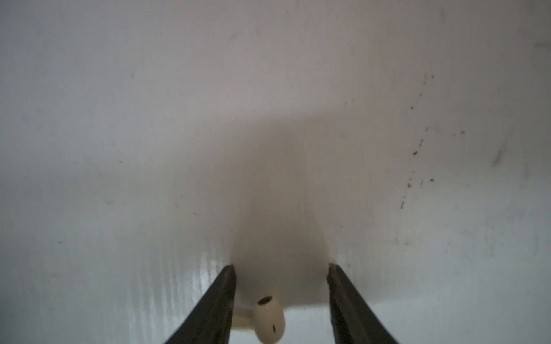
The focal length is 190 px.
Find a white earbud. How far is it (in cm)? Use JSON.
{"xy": [268, 319], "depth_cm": 9.3}
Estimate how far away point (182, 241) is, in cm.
9.4
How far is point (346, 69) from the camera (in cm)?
9.2
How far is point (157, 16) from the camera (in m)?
0.084
